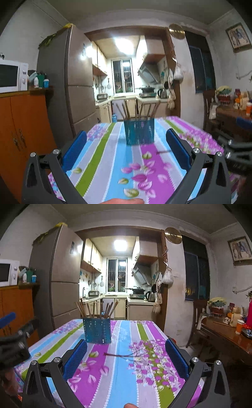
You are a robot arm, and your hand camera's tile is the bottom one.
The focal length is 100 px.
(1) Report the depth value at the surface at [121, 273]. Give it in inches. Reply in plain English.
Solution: Measured from the camera, the surface at [121, 273] is 138.7 in away.
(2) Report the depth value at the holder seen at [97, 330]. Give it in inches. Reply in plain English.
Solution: Measured from the camera, the holder seen at [97, 330] is 17.9 in away.
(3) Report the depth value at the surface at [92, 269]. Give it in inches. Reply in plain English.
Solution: Measured from the camera, the surface at [92, 269] is 102.4 in away.
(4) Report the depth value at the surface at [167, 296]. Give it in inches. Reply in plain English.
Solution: Measured from the camera, the surface at [167, 296] is 54.5 in away.
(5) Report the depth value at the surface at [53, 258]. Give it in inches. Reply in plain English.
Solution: Measured from the camera, the surface at [53, 258] is 25.3 in away.
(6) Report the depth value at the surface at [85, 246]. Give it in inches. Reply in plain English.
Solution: Measured from the camera, the surface at [85, 246] is 65.1 in away.
